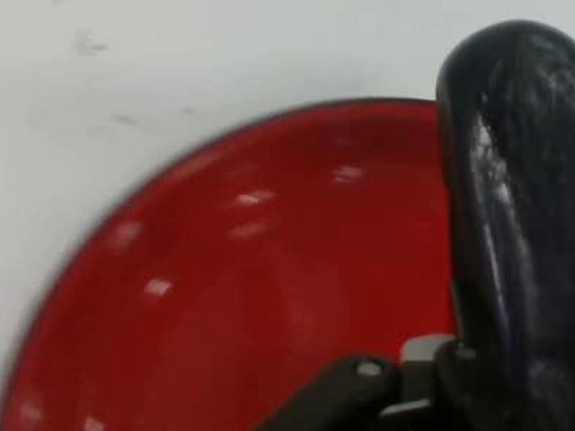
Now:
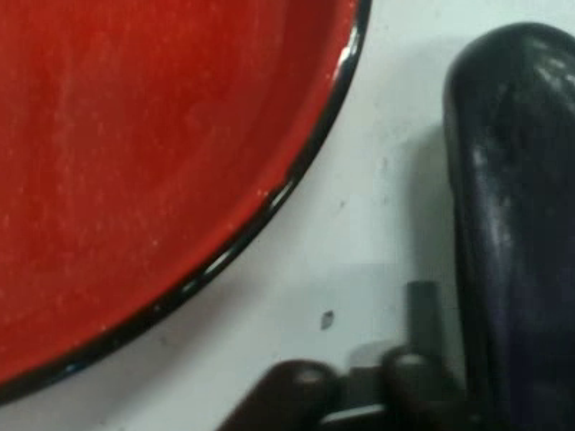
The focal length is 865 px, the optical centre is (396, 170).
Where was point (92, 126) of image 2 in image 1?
out of view
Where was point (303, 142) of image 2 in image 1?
out of view
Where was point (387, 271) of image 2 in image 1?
out of view
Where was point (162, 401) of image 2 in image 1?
out of view
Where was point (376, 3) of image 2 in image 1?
out of view
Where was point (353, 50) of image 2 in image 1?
out of view
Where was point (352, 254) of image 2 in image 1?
out of view
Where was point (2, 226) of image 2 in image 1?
out of view
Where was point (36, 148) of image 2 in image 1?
out of view
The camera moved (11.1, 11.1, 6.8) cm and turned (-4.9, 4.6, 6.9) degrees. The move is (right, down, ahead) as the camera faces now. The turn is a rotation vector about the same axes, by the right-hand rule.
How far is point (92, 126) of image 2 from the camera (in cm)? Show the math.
Match in image 1: out of view, so can't triangulate
Depth ≈ 23.8 cm
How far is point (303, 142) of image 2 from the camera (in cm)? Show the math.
Match in image 1: out of view, so can't triangulate
Depth ≈ 20.4 cm
